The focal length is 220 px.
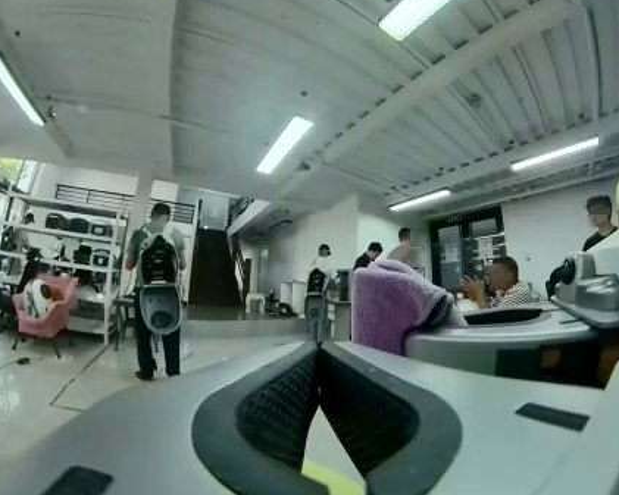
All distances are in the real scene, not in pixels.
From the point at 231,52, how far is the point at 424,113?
2.34m

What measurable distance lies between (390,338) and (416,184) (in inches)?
192.16

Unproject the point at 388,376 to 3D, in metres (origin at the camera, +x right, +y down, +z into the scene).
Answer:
(0.028, 0.046, 0.070)

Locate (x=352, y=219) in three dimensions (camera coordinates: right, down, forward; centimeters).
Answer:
(90.4, -59.2, 460.3)

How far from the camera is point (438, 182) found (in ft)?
12.70

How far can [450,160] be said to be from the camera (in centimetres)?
331.1

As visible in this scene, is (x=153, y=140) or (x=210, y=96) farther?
(x=153, y=140)

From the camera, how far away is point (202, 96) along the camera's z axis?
215.5 centimetres

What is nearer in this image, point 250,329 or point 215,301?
point 250,329

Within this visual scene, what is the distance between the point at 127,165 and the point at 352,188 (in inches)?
172.54

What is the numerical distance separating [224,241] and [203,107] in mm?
3790

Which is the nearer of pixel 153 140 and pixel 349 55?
pixel 349 55

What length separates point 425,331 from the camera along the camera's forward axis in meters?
0.12

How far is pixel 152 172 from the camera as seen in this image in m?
3.45

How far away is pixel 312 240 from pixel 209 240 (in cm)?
268.2

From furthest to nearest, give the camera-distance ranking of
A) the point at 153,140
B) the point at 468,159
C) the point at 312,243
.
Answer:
the point at 312,243 > the point at 468,159 > the point at 153,140

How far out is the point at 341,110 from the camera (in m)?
2.45

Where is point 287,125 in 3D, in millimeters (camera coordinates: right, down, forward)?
(-239, -1275, 2117)

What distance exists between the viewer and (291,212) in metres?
5.35

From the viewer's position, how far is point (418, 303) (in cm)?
12.1

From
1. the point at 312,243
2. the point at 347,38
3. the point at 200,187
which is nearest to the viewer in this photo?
the point at 347,38

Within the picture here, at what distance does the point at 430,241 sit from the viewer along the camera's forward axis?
5.31 meters

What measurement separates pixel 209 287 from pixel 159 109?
427.2 centimetres
